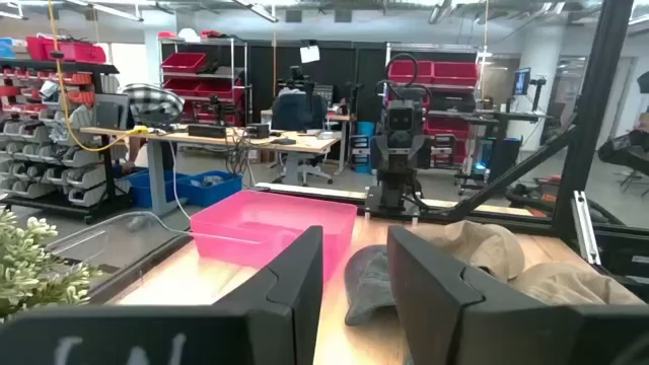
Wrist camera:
Sideways, where's the green cap compared to the fingertips, in centimetres? Roughly is fine.
right by 5
What is the forward (approach-axis) distance from the jaw tips to the green cap, in centimetres? Roughly is fine. Leave out the unit.
28
